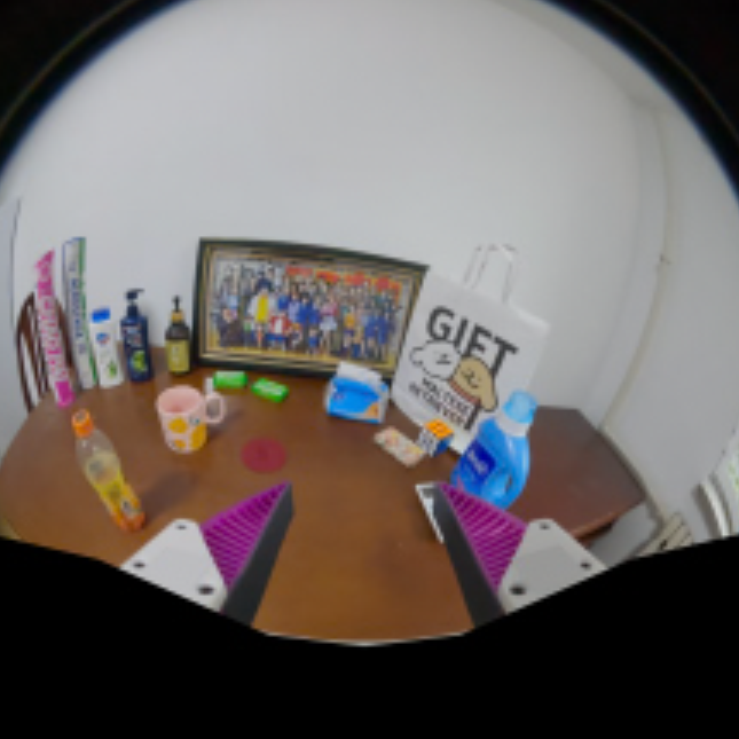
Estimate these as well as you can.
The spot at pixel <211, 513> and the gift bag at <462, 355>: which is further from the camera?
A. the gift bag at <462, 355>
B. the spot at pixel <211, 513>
A. the gift bag at <462, 355>
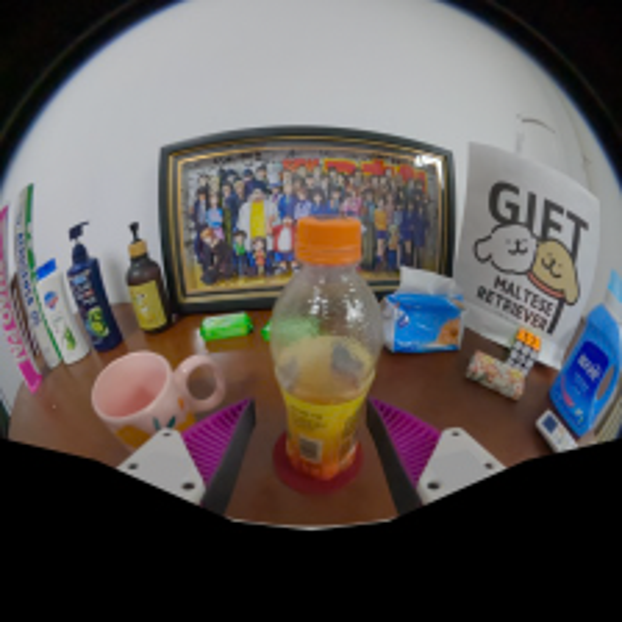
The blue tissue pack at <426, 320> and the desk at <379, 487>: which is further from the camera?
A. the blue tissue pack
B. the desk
A. the blue tissue pack
